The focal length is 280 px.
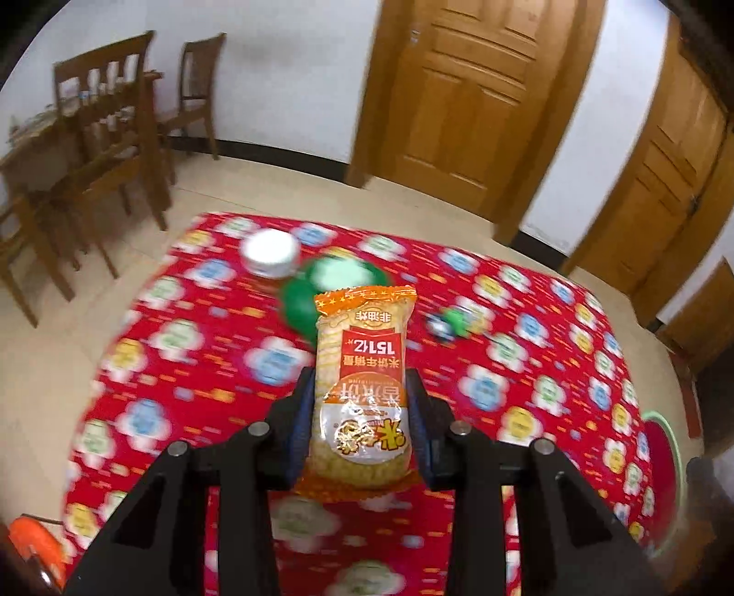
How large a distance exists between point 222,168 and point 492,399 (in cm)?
187.4

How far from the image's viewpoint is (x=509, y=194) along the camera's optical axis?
1302 millimetres

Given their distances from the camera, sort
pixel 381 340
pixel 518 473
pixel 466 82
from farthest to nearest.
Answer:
pixel 466 82
pixel 381 340
pixel 518 473

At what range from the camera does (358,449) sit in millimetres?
93

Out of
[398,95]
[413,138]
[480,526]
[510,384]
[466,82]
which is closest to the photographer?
[480,526]

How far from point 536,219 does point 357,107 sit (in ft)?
3.554

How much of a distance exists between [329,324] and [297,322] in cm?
8.3

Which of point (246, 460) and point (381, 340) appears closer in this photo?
point (246, 460)

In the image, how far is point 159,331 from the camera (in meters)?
0.185

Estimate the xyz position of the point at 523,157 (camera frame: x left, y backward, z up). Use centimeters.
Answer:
(-85.0, -118.4, 78.3)

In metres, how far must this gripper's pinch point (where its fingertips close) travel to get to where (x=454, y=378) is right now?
0.105

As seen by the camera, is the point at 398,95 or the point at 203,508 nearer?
the point at 203,508

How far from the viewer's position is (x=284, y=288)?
0.692 ft

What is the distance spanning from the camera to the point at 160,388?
0.515 feet

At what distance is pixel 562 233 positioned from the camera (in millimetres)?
1203

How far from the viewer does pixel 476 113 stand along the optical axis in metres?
1.138

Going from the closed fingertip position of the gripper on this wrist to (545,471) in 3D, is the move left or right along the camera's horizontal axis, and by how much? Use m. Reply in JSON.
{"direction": "right", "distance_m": 0.049}

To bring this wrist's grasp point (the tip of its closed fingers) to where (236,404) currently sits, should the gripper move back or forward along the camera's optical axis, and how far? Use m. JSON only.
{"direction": "forward", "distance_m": 0.035}

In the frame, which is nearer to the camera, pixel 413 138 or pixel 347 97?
pixel 347 97

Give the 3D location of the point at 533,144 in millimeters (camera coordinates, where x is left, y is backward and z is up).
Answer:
(-854, -1065, 800)

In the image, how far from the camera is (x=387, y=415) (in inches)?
3.93

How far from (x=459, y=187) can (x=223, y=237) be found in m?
1.519

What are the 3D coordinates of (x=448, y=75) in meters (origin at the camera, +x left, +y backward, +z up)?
(-0.433, -1.043, 1.162)

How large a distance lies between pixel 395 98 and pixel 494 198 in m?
0.793

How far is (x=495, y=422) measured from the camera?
18.3 cm

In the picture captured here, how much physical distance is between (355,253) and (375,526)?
0.235 meters

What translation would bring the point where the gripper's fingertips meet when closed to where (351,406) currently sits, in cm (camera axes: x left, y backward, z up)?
(0.4, 3.0, -0.4)
